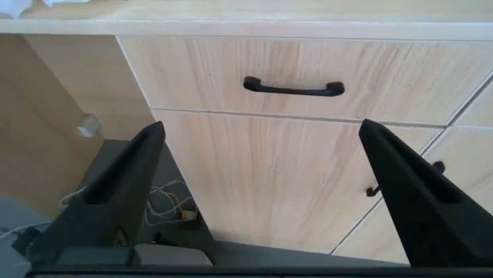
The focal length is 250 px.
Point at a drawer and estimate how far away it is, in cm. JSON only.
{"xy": [410, 80], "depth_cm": 32.2}
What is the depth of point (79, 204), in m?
0.07
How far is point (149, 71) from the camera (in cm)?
34.8
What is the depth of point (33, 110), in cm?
102.2
